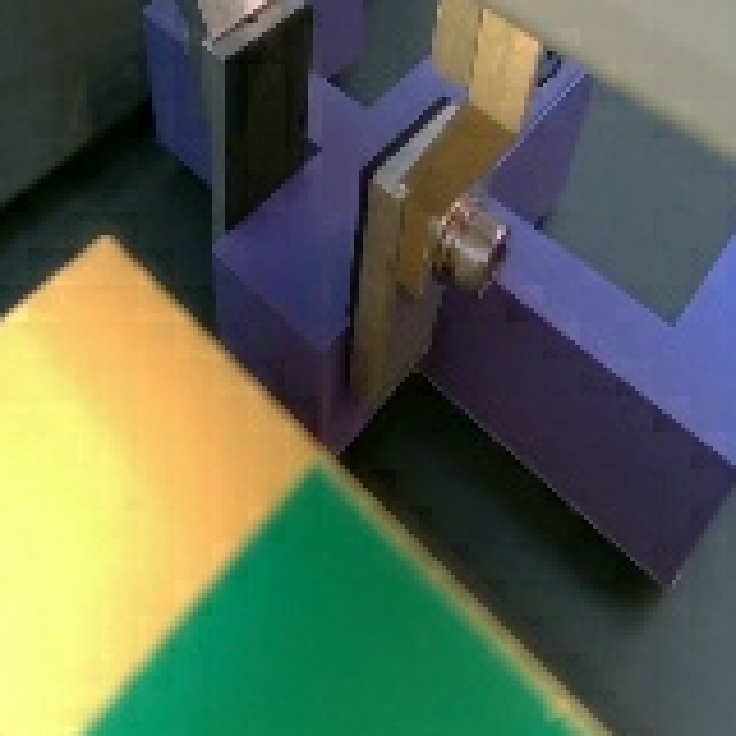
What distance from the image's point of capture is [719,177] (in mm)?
225

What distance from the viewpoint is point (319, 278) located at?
141 mm

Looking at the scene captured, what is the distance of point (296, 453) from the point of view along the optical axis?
96mm

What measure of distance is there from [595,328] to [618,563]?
0.040m

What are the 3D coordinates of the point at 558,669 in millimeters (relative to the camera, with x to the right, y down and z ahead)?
(37, 44, 142)

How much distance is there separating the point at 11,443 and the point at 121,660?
0.098 feet

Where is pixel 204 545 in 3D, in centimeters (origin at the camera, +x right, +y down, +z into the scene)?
(-2.0, 1.7, 8.7)

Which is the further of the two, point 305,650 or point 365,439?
point 365,439

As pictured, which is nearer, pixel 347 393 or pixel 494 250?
pixel 494 250

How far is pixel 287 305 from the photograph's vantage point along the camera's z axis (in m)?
0.137

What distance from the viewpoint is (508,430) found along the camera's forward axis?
157mm

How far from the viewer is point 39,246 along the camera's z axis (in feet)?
0.622

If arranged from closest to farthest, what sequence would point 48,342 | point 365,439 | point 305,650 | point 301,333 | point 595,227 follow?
point 305,650, point 48,342, point 301,333, point 365,439, point 595,227

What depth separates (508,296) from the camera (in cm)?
14.5

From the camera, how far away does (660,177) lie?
0.223 metres

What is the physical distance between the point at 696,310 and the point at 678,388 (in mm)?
16

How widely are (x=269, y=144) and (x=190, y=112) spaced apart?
52 mm

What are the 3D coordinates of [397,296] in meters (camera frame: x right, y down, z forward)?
(0.005, -0.009, 0.127)

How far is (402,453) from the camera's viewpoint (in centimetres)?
16.5

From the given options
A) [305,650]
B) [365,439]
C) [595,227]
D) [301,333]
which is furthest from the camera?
[595,227]

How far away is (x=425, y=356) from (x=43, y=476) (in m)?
0.093
